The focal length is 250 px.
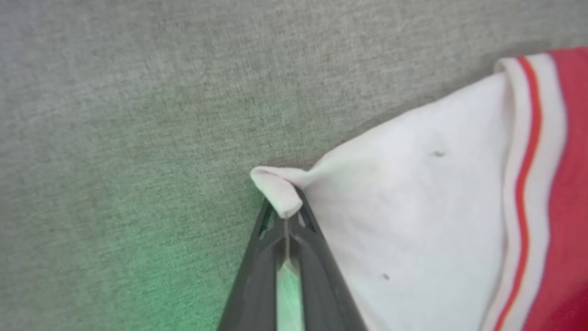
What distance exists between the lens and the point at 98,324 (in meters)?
0.100

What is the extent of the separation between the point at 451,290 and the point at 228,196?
10.1 cm

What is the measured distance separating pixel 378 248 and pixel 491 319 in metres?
0.065

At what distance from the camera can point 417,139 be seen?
99 mm

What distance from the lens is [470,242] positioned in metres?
0.107

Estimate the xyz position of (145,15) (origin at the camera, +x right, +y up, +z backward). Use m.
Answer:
(-0.058, 0.058, -0.092)

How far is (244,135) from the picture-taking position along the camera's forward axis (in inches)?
3.89

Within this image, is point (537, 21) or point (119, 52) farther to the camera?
point (537, 21)

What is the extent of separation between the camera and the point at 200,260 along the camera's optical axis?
3.99 inches

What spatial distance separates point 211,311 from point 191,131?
7.5cm

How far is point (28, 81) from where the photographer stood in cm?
8.9

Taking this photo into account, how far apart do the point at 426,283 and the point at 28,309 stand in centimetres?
16.5

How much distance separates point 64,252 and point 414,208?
140 mm

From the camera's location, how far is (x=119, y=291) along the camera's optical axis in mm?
99

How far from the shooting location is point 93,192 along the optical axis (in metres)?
0.094

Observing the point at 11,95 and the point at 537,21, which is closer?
the point at 11,95

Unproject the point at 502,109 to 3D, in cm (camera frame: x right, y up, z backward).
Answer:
(8.6, 2.3, -10.3)

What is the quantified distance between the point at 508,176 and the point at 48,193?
0.616 feet

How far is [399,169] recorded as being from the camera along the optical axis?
98mm

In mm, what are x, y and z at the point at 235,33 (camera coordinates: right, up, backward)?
(-23, 52, -96)
